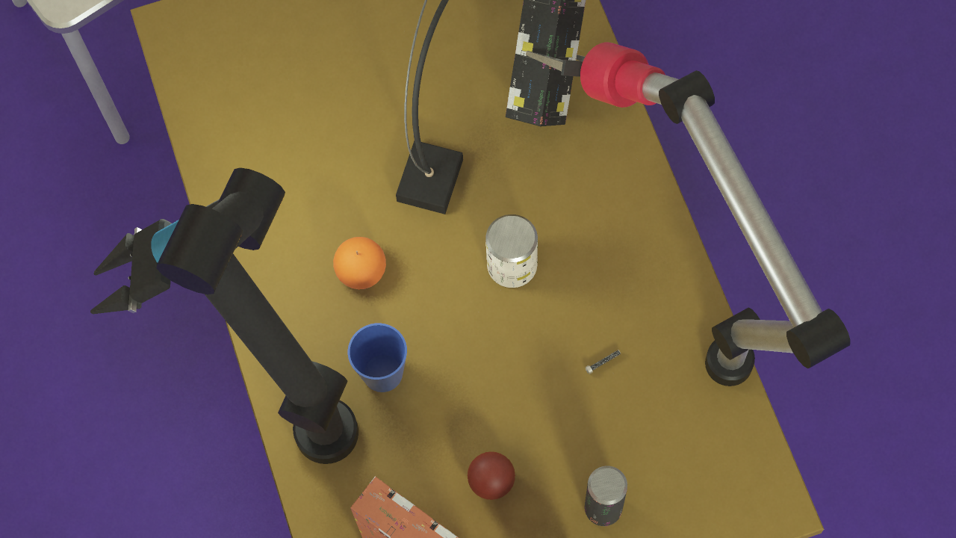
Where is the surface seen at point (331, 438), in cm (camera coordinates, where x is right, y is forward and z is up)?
(-20.4, 239.1, -23.6)

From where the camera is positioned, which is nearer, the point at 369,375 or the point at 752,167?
the point at 369,375

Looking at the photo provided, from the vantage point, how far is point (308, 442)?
2.41 meters

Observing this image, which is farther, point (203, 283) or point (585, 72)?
point (585, 72)

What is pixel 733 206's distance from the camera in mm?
2173

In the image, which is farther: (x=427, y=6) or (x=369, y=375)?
(x=427, y=6)

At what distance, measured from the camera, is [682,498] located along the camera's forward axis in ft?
7.89

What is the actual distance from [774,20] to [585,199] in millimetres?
967

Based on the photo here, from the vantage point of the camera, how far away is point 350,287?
249.9 centimetres

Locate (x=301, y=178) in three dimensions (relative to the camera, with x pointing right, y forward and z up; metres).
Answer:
(-0.268, 2.599, 0.138)

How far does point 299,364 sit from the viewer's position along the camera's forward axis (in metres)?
2.15

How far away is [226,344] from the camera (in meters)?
3.14

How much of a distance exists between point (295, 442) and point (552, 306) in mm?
422

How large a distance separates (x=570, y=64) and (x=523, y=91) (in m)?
0.15

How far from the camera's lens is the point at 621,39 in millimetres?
3352

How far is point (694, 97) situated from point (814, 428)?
98.8 cm

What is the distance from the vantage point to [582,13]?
2539 mm
